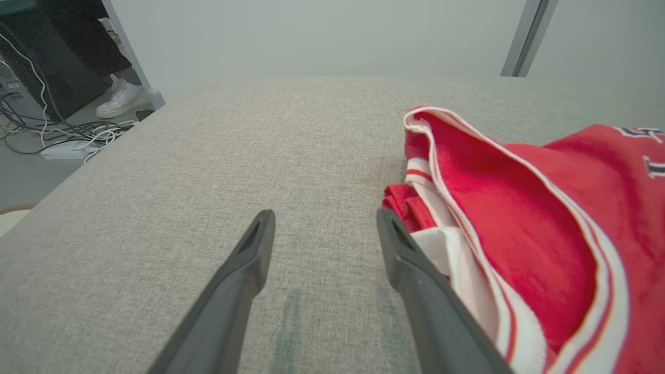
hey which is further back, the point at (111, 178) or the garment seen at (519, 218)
The point at (111, 178) is the more distant one.
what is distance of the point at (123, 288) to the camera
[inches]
Close to 5.9 in.
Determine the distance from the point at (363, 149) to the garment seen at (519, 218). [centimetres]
12.7 cm or so.
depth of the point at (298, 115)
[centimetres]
28.0 cm, roughly.
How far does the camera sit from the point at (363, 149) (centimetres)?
Estimated at 22.0 cm.
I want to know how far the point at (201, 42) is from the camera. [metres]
0.640 m or so.
